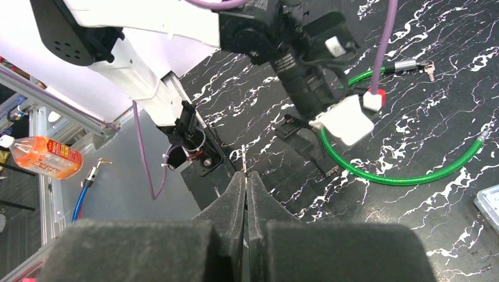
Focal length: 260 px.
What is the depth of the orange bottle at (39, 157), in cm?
75.8
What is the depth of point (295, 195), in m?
0.52
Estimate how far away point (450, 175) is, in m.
0.43
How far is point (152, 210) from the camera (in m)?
0.64
